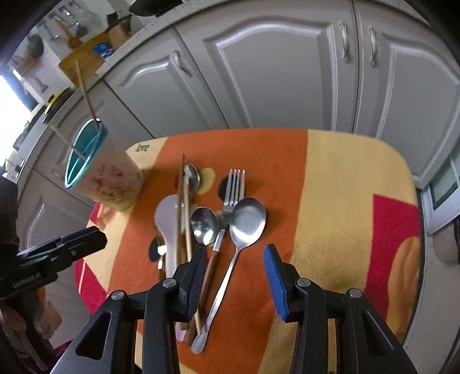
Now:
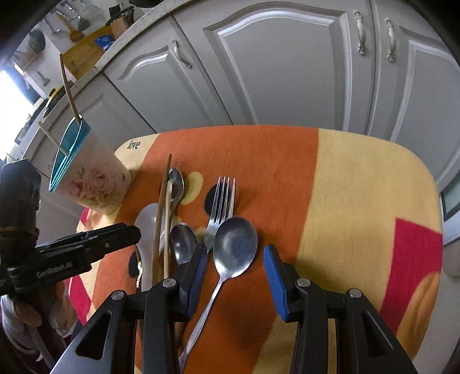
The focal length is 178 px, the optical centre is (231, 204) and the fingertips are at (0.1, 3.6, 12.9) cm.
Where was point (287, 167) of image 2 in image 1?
[283, 161]
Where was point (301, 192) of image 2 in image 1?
[296, 180]
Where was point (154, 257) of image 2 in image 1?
[178, 239]
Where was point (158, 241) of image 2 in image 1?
[179, 225]
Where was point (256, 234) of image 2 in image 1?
[264, 211]
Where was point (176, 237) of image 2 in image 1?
[197, 218]
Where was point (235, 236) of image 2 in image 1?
[247, 213]
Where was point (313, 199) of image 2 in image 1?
[306, 185]
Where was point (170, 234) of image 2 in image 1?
[190, 218]
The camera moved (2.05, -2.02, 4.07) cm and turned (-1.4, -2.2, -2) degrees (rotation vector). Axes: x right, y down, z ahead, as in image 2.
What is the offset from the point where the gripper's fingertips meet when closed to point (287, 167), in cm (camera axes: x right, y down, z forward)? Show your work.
Same point in image 1: (283, 161)
Lens distortion: small
With the camera's turn undone = (283, 161) rotated by (1.4, 2.2, 2) degrees = (292, 158)
Parallax in y = 158 - 167 = -9 px, too small to triangulate
Depth ≈ 16.5 cm
Right of the camera ≈ 5.4 cm
Down from the camera ≈ -3.6 cm
Offset = (right, down, depth) - fingertips = (5.4, -3.6, 16.5) - (0.1, 3.6, 12.9) = (5.3, -7.2, 3.6) cm
Between the fingers? no
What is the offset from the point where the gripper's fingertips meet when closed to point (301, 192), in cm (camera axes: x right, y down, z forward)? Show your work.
Same point in image 1: (296, 180)
Lens distortion: too large to triangulate
Depth ≈ 15.0 cm
Right of the camera ≈ 6.2 cm
Down from the camera ≈ -1.0 cm
Offset = (right, down, depth) - fingertips = (6.2, -1.0, 15.0) - (0.1, 3.6, 12.9) = (6.1, -4.6, 2.1) cm
Between the fingers? no
